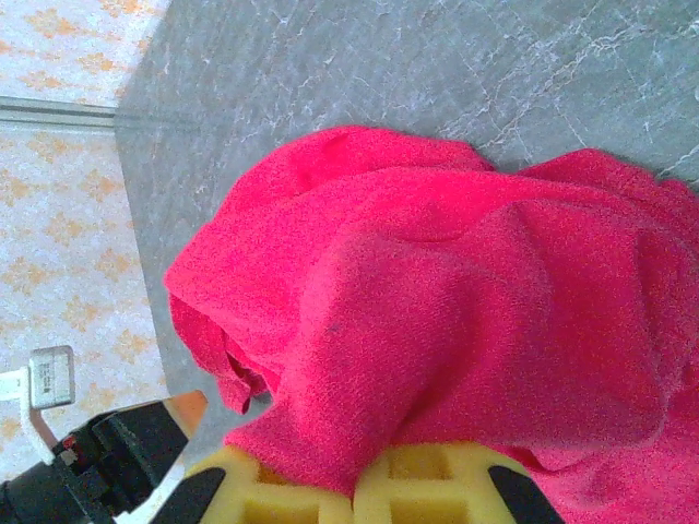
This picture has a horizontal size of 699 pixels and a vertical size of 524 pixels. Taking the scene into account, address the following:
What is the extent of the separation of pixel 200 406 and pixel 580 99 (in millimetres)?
334

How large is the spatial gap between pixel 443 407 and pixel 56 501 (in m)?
0.301

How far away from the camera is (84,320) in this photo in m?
0.688

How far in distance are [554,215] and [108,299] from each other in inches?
29.74

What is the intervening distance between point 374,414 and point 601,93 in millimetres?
179

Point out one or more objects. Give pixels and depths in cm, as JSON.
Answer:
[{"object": "t-shirt", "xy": [459, 317], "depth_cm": 8.8}]

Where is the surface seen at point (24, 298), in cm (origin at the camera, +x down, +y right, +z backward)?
(6.1, -50.2, -64.3)

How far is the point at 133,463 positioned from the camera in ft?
0.963

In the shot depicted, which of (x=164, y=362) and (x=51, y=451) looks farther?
(x=164, y=362)

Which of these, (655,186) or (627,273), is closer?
(627,273)

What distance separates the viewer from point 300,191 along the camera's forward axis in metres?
0.312

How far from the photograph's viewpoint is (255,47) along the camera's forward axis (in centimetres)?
37.3

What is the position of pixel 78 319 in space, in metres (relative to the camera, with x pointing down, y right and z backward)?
(0.098, -0.445, -0.683)

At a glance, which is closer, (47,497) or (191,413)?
(47,497)

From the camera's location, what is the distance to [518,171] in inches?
8.36

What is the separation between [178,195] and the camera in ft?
1.800

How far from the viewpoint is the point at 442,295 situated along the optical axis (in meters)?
0.089

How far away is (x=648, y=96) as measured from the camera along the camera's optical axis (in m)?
0.170
